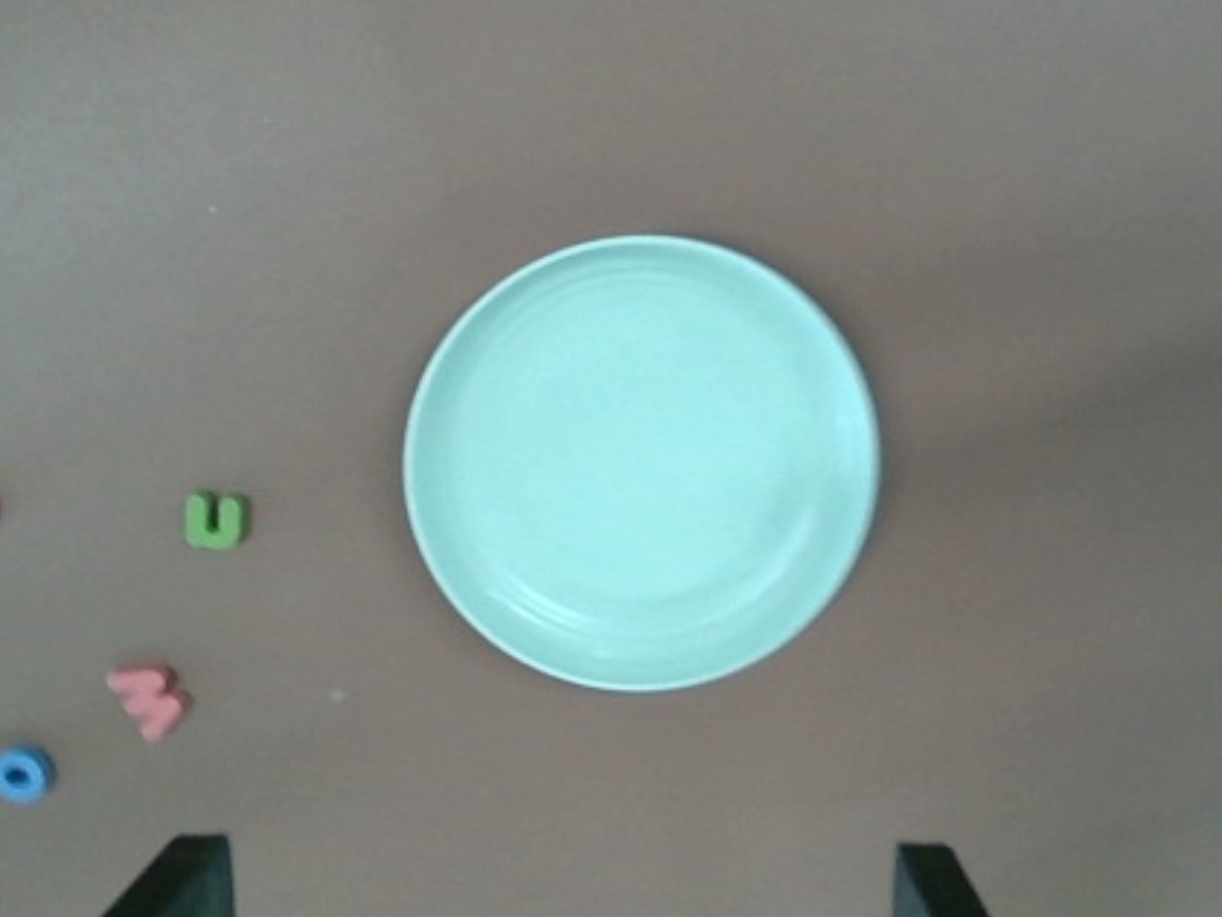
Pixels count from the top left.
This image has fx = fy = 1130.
The blue plate is roughly 19.9 cm across.
